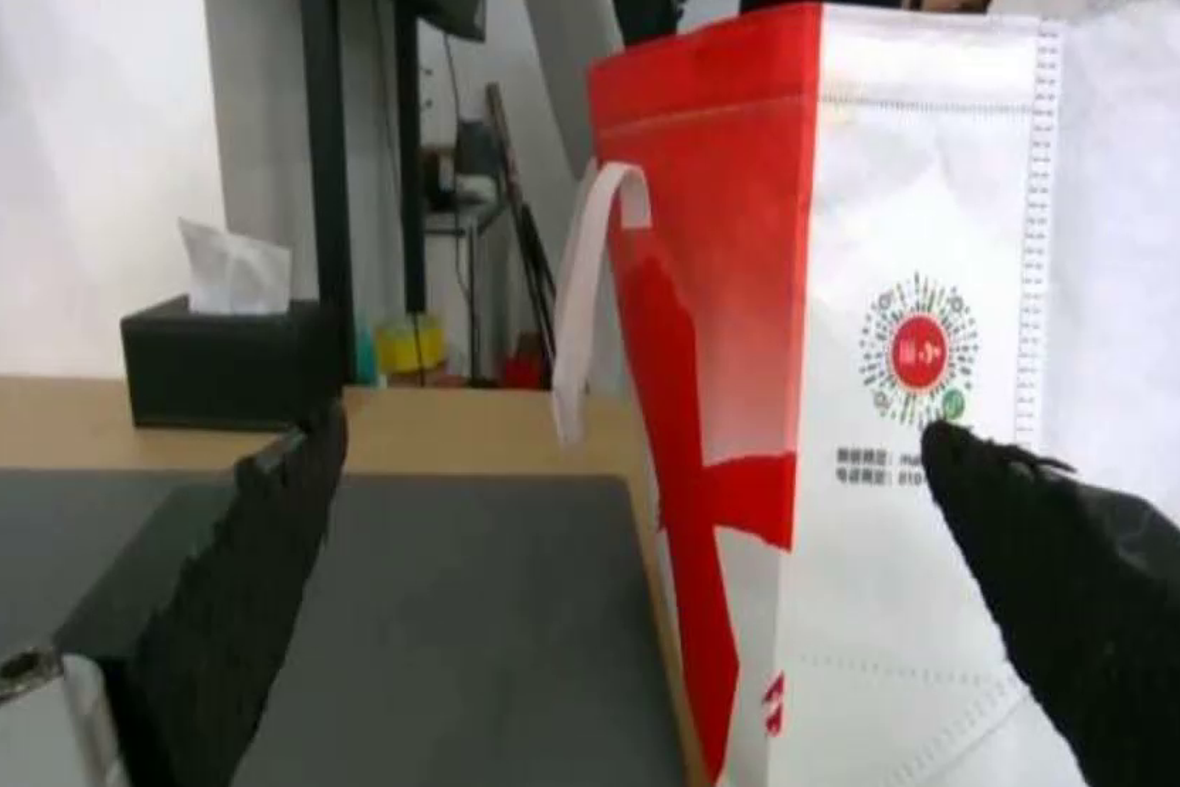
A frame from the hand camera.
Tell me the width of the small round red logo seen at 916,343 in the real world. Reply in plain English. Roughly 2.1 cm.
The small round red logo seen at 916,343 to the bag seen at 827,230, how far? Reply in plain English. 4.8 cm
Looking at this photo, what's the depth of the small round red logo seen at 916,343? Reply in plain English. 26.6 cm.
